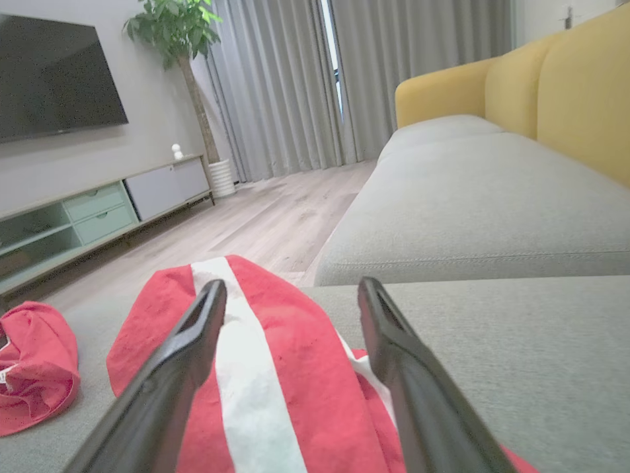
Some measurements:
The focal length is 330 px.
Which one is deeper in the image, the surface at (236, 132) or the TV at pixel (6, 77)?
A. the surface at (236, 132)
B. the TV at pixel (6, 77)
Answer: A
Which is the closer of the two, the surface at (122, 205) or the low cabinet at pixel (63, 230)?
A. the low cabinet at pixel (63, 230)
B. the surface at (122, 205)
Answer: A
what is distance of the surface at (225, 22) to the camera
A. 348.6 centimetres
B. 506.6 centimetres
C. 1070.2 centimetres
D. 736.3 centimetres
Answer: A
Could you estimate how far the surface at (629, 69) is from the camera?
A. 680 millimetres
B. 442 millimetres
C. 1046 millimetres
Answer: A
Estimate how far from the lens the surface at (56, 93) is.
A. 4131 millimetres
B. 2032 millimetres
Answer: B
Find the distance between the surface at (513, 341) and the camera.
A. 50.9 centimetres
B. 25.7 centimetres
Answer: B
